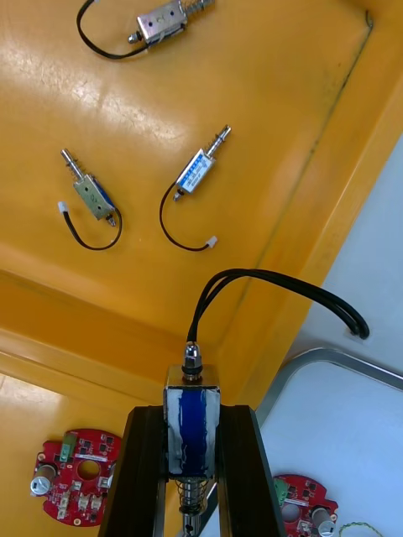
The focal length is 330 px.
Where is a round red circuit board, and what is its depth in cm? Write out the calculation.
Location: (73, 495)
Endpoints: (61, 521), (84, 428)
Apparent size = sqrt((84 - 61)^2 + (521 - 428)^2) = 96 px
Real size ≈ 8.5 cm
Depth = focal length * real size / apparent size = 330 * 8.5 / 96 = 29.2 cm
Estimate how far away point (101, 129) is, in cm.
23.2
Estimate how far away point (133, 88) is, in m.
0.226
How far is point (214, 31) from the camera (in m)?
0.219
